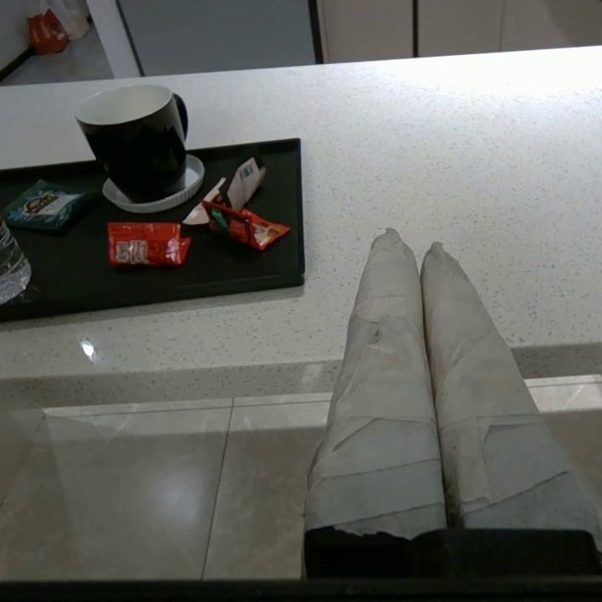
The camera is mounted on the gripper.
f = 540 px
<question>If the camera were centred on the dark teal sachet at <44, 205> and should pan to centre the black cup, which pan direction would be an error, left or right?</question>
<answer>Left.</answer>
<question>Should I tell a person facing the camera to turn to their right from the black cup to find the dark teal sachet at <44, 205>?</question>
<answer>Yes.</answer>
<question>Would the black kettle tray at <44, 298> survive a crop that discards the right half of the image?</question>
<answer>Yes.</answer>
<question>Drag the black kettle tray at <44, 298> horizontally toward the nearest side edge of the frame. Which of its sides is at the back, left or right?</question>
<answer>Right.</answer>
